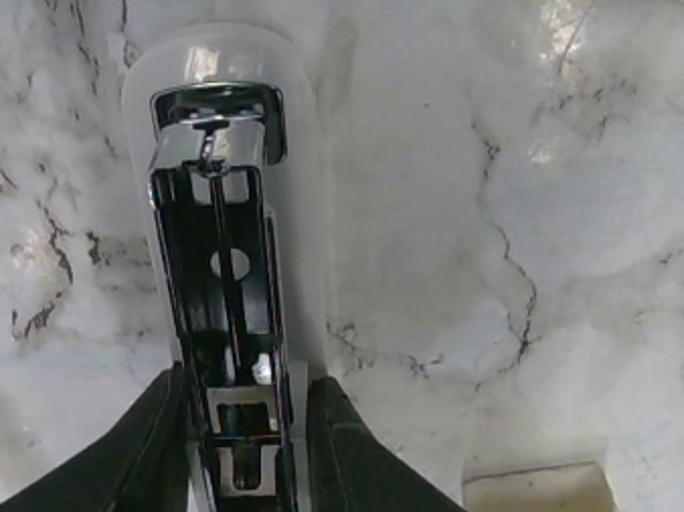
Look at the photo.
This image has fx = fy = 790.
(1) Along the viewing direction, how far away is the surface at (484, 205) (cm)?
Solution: About 14.2 cm.
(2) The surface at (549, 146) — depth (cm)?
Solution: About 13.7 cm.
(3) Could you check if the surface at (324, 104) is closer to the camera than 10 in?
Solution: Yes.
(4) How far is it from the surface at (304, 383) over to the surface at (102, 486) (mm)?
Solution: About 57 mm.
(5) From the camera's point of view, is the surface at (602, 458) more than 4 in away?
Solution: Yes.
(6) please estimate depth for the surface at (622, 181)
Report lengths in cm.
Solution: About 14.1 cm.
